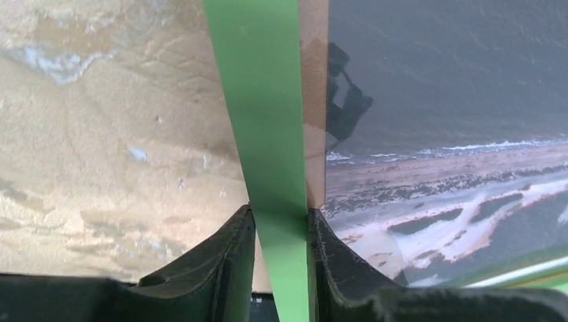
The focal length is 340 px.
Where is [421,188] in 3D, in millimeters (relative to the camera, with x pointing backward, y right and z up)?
(-198, 82, -16)

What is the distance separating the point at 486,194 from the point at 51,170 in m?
0.24

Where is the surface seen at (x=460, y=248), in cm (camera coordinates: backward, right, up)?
(-25.7, 13.7, -6.8)

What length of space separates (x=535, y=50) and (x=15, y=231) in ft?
0.85

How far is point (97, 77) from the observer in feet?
0.41

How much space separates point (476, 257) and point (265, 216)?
21.6 centimetres

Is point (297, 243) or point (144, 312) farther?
point (297, 243)

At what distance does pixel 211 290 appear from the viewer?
68 millimetres

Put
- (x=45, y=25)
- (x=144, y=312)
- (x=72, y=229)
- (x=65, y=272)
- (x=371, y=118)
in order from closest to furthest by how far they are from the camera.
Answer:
(x=144, y=312) → (x=45, y=25) → (x=371, y=118) → (x=72, y=229) → (x=65, y=272)

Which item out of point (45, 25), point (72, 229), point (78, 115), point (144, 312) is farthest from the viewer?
point (72, 229)

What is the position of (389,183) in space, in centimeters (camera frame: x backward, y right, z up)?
(-19.0, 6.0, -1.3)

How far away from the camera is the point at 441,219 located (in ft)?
0.73

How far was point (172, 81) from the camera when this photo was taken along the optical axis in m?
0.13

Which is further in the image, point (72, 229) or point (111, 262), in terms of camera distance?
point (111, 262)

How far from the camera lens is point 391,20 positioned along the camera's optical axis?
124 mm

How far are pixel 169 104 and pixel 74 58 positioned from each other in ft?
0.11

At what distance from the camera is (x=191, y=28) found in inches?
4.64

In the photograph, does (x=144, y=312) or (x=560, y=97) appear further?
(x=560, y=97)

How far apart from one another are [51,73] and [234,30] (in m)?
0.07

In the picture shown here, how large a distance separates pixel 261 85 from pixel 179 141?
5.3 cm

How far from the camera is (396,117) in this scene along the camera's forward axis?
0.16 m

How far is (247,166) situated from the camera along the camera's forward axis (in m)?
0.13

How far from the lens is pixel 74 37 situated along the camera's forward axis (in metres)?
0.11
